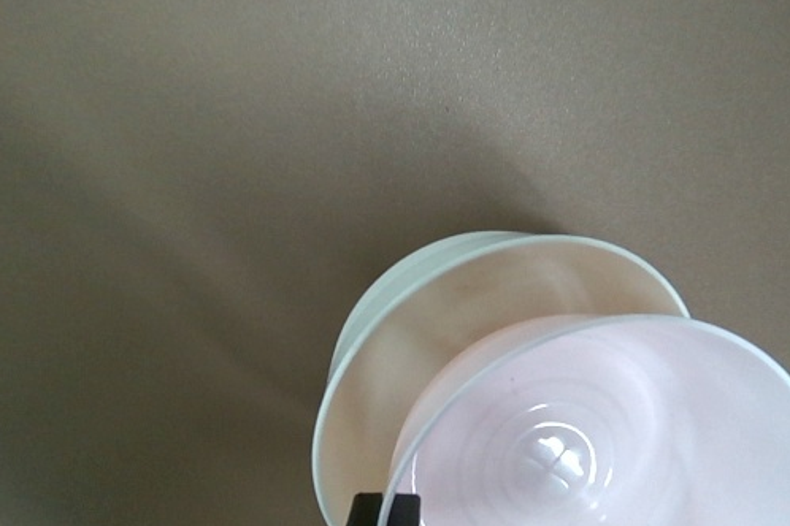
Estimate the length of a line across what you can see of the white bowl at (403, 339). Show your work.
Real span ≈ 11.6 cm
Edge pixels: (315, 434), (611, 244)
Span in pixels = √((611 − 315)² + (434 − 244)²) = 352 px
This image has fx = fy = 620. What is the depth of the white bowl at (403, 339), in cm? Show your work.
Distance = focal length × real span / span in pixels = 620 × 11.6 / 352 = 20.4 cm
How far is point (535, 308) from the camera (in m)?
0.216
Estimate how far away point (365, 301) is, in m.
0.227
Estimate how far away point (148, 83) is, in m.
0.214
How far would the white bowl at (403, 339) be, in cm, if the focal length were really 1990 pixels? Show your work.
Distance = focal length × real span / span in pixels = 1990 × 11.6 / 352 = 65.6 cm
